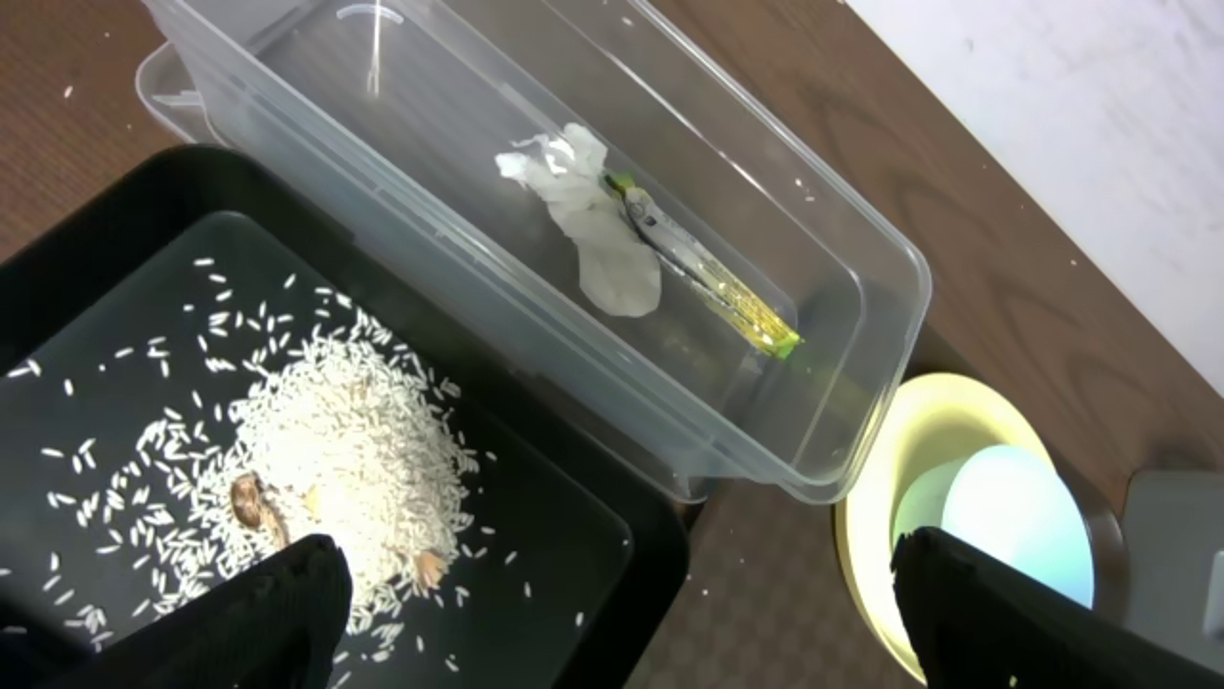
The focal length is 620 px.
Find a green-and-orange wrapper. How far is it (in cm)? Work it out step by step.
Location: (718, 288)
Edge pixels: (606, 181), (789, 353)
Apparent size = √((789 − 606)² + (353 − 181)²) = 251 px
True size ≈ 13.1 cm
Distance from the camera = focal length × true size ÷ apparent size = 620 × 13.1 ÷ 251 = 32.4 cm
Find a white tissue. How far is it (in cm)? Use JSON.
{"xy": [603, 228], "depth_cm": 29.7}
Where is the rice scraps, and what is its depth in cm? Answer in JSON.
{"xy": [345, 460], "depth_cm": 26.2}
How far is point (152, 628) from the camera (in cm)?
6.5
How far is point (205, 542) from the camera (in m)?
0.239
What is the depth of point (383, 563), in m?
0.260
